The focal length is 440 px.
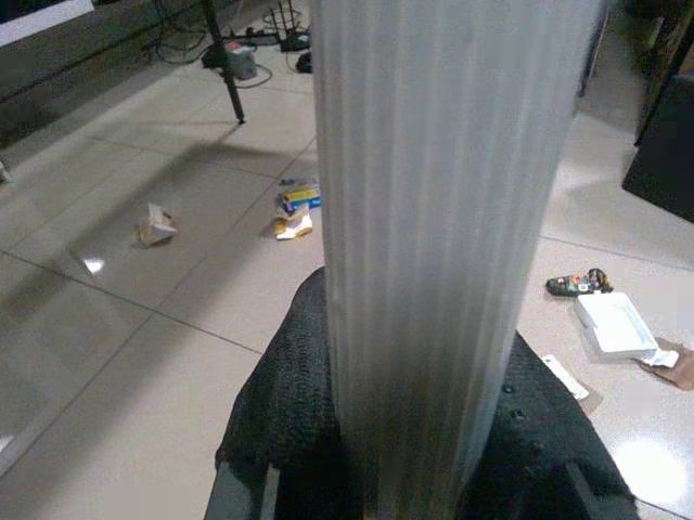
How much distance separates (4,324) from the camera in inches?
38.45

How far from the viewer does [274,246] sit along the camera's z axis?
1.08 meters

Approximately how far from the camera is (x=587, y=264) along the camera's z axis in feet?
3.19

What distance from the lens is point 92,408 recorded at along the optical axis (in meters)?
0.83

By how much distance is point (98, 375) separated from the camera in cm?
87.6

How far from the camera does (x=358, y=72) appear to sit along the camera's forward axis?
0.155ft

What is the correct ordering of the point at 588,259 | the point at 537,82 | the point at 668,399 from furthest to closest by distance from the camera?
the point at 588,259 → the point at 668,399 → the point at 537,82

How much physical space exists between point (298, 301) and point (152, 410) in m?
0.88

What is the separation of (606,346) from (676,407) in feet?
0.46

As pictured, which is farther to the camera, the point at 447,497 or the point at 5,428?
the point at 5,428

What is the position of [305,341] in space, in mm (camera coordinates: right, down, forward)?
(-7, 12, 64)

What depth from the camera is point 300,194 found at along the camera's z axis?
119.1 cm

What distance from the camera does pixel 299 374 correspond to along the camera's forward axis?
0.197ft

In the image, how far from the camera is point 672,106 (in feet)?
3.14

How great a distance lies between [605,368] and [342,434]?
0.89m

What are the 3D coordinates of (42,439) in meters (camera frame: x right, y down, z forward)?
(-0.567, 0.336, 0.800)

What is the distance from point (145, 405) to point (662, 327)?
3.303 feet

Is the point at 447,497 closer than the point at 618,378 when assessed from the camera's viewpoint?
Yes

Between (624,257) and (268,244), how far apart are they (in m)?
0.83

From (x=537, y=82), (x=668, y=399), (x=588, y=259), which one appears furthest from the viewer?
(x=588, y=259)

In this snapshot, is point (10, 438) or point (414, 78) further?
point (10, 438)

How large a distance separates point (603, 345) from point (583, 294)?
0.12m

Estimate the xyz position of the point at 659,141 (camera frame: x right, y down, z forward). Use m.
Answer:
(0.719, -0.269, 1.013)
